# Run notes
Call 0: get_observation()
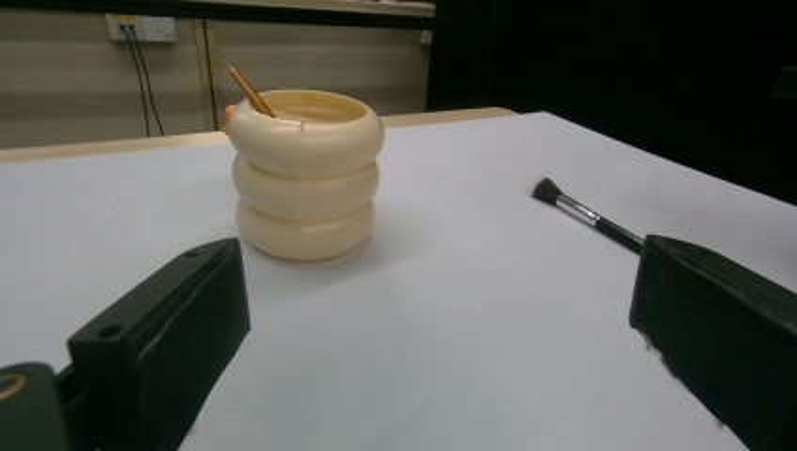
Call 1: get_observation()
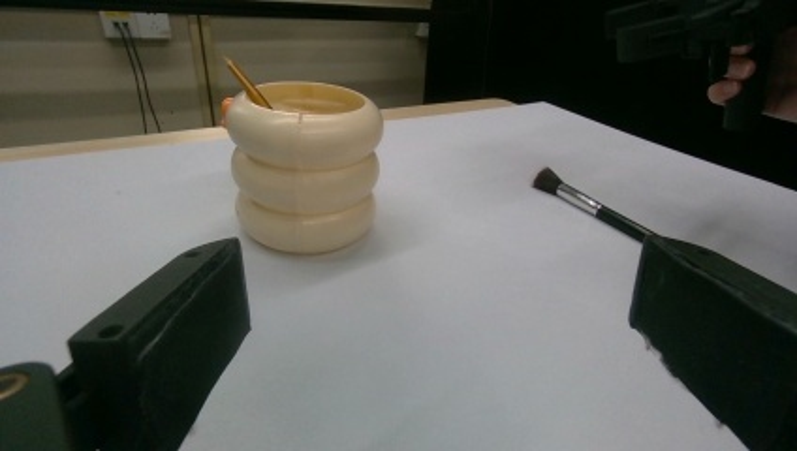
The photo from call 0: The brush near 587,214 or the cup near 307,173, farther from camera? the brush
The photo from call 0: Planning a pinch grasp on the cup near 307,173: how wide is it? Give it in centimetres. Close to 9.8 cm.
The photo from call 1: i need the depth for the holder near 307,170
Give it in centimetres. 24.9 cm or so.
